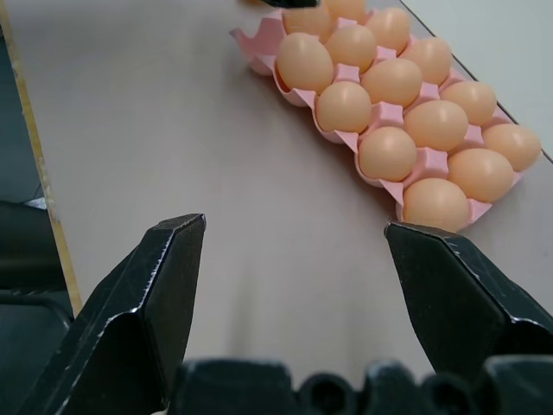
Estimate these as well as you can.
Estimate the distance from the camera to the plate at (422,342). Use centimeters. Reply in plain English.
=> I can't answer that: there isn't a plate in the photo.
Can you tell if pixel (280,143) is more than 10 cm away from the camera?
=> Yes.
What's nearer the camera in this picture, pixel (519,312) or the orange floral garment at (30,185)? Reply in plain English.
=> No orange floral garment in view, so I can't say.
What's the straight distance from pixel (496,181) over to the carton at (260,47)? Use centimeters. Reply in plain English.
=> The direct distance between pixel (496,181) and the carton at (260,47) works out to 20.4 cm.
